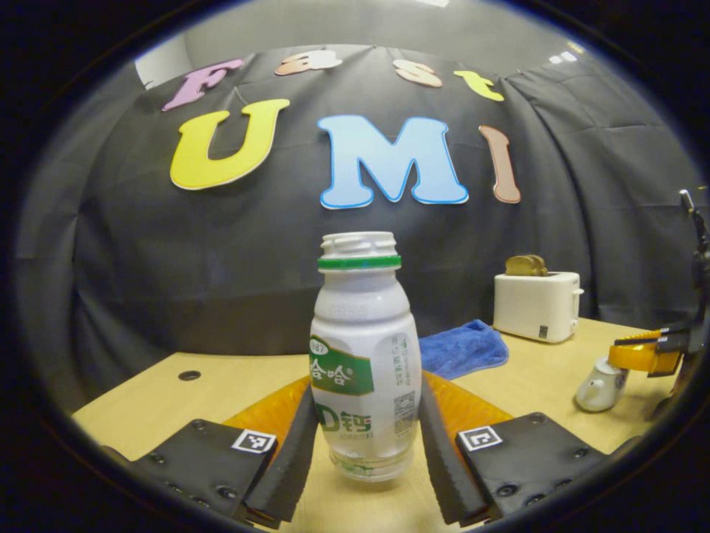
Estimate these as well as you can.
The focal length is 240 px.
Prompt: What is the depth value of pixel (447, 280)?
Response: I'd estimate 0.527 metres.

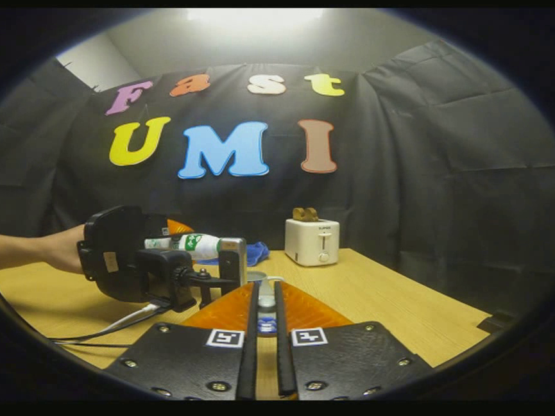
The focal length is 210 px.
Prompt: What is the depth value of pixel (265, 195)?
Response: I'd estimate 0.765 metres.

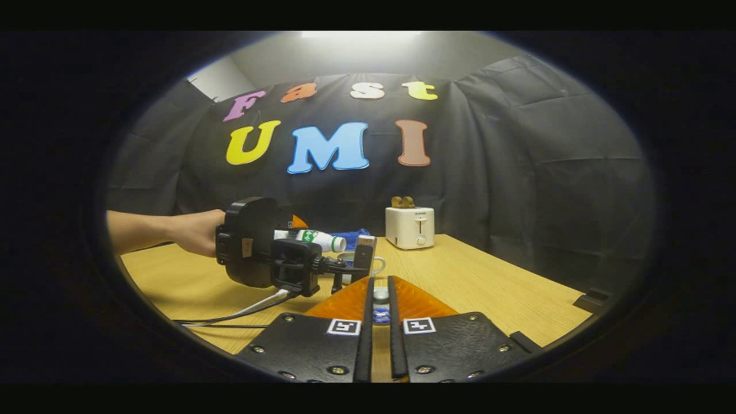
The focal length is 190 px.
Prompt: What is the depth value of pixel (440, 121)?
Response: I'd estimate 0.752 metres.

